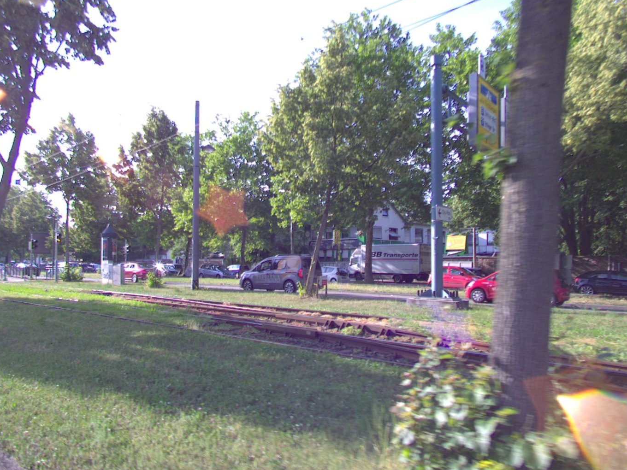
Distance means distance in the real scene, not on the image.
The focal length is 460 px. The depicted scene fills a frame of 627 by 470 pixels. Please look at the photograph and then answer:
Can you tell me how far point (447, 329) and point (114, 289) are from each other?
754 inches

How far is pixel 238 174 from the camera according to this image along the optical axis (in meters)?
43.3

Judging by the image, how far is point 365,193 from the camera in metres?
16.6

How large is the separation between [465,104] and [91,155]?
99.8 feet

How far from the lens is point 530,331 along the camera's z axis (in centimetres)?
909

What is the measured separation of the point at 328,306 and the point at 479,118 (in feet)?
40.6

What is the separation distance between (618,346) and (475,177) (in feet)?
62.7

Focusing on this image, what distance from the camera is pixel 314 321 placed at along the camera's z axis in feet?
34.9

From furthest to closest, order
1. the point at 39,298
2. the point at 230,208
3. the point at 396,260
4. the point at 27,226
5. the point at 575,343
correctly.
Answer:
the point at 27,226, the point at 396,260, the point at 230,208, the point at 39,298, the point at 575,343

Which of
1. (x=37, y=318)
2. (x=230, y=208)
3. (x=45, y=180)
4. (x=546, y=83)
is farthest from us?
(x=230, y=208)

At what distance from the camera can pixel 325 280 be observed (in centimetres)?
1690

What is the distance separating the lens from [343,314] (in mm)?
12176

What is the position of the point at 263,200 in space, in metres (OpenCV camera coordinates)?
(-4.71, -3.14, 42.60)

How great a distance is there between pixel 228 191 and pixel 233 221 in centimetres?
336

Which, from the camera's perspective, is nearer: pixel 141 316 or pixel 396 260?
pixel 141 316

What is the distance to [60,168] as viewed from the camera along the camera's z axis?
1183 inches

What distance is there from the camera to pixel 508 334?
341 inches

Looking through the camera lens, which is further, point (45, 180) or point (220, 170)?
point (220, 170)

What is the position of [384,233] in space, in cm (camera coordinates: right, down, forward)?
(880, -11, 5866)

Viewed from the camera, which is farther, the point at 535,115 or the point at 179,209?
the point at 179,209

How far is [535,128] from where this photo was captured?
223 cm

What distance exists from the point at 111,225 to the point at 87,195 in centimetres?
2260

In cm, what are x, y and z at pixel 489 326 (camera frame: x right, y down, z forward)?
(359, 183, 970)
